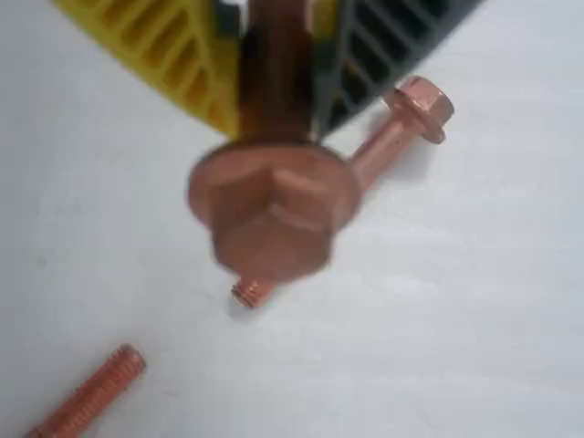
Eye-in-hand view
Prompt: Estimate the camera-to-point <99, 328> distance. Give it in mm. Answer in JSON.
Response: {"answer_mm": 246}

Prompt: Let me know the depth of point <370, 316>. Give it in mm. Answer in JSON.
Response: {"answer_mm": 232}

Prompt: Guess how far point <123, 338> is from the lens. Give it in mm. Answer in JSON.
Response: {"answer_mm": 245}

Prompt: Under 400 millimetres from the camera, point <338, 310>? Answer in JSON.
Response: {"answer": true}

